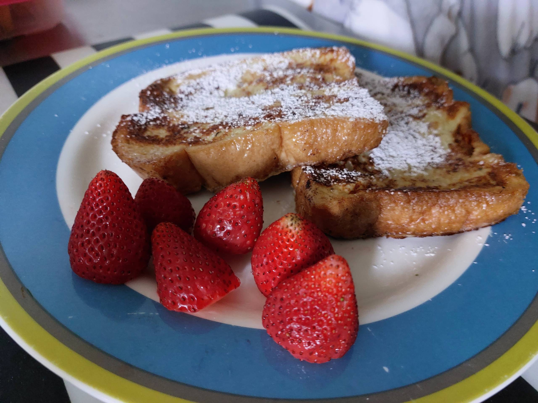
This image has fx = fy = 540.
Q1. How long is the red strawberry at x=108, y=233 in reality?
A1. ~38 mm

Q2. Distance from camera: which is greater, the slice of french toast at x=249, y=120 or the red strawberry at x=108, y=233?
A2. the slice of french toast

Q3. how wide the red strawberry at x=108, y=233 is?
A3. ~26 mm

